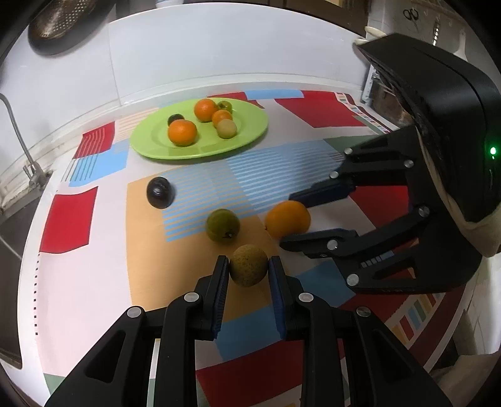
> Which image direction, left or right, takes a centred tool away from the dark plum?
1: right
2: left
1
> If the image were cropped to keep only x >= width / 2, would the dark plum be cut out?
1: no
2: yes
2
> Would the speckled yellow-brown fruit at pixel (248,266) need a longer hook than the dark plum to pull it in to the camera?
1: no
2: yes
1
